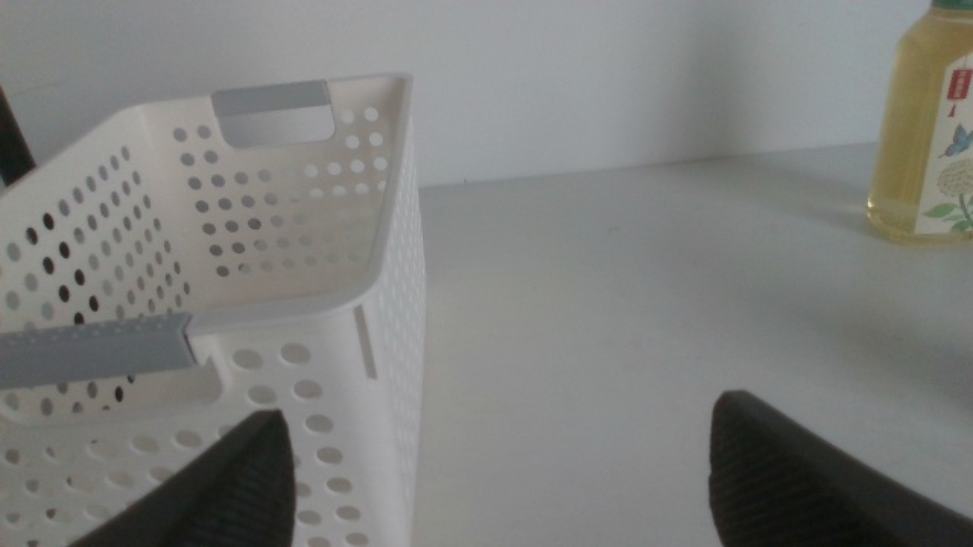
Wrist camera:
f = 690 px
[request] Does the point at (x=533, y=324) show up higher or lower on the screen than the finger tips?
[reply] higher
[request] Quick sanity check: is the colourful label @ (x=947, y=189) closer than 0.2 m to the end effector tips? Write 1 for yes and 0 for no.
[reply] 0
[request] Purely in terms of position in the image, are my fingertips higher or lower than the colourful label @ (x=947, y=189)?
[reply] lower
